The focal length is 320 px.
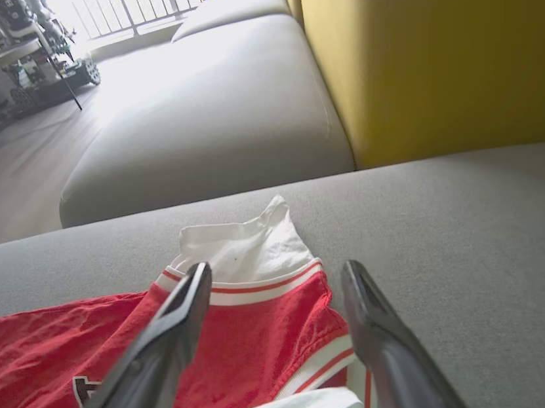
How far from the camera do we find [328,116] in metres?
0.599

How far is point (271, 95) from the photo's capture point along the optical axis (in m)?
0.672

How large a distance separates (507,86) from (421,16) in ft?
0.466

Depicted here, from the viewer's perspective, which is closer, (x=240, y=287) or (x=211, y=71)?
(x=240, y=287)

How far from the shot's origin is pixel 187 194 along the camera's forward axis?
1.890 ft

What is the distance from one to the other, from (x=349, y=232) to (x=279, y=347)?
5.30 inches

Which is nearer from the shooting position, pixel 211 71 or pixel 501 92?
pixel 501 92

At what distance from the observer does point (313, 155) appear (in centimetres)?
55.8

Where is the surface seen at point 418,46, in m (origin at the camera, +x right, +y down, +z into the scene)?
(0.175, -0.187, 0.393)

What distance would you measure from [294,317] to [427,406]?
0.180 meters

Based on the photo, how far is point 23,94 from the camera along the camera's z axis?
2.425 m

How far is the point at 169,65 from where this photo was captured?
3.415 feet

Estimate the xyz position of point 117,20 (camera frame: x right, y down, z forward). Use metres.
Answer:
(-1.498, -1.778, 3.181)

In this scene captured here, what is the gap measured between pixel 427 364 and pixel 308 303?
0.171 meters

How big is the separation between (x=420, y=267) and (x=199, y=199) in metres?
0.400

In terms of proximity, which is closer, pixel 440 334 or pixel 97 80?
pixel 440 334

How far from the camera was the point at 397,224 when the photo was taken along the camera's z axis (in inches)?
12.19

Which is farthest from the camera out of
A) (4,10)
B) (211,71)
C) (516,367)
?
(4,10)

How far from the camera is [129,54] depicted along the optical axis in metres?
3.107

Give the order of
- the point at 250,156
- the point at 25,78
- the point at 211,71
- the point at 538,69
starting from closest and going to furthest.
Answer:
the point at 538,69
the point at 250,156
the point at 211,71
the point at 25,78

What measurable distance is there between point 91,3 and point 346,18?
3587 mm

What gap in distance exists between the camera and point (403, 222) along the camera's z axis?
0.311 metres

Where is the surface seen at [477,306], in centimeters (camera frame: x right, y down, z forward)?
(14.9, 7.4, 23.2)
